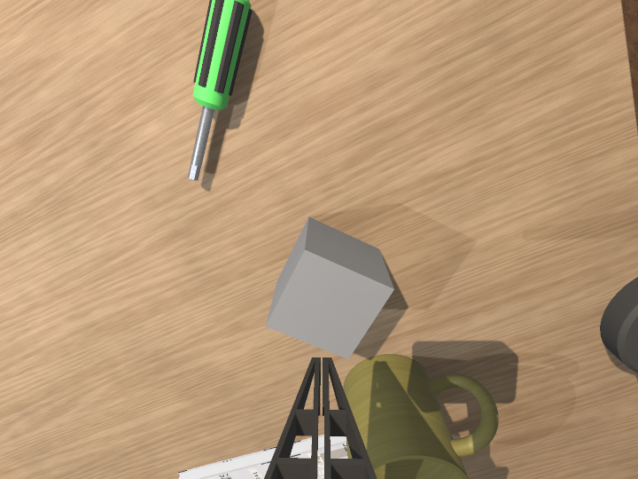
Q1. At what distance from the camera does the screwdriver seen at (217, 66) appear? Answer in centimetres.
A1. Along the camera's viewing axis, the screwdriver seen at (217, 66) is 18.4 cm out.

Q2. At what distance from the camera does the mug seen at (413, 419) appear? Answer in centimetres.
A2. Along the camera's viewing axis, the mug seen at (413, 419) is 22.3 cm out.

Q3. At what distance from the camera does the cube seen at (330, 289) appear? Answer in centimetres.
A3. Along the camera's viewing axis, the cube seen at (330, 289) is 19.3 cm out.

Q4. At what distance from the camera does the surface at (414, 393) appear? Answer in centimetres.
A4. Along the camera's viewing axis, the surface at (414, 393) is 24.4 cm out.

